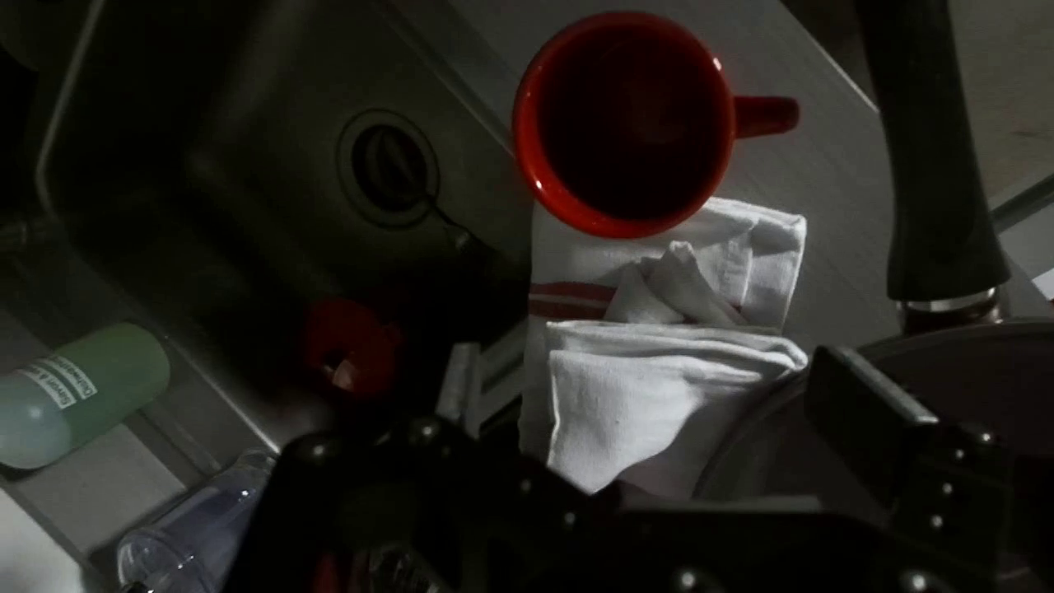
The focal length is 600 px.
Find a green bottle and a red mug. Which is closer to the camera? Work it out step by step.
Green bottle: at (71, 394), depth ≈ 47.6 cm
Red mug: at (631, 118), depth ≈ 28.5 cm
Depths: 28.5 < 47.6
Closer to the camera: red mug
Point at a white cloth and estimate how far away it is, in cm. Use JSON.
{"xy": [708, 274], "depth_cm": 33.2}
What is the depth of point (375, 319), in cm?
53.9
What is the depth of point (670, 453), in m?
0.345
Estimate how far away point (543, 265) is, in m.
0.364
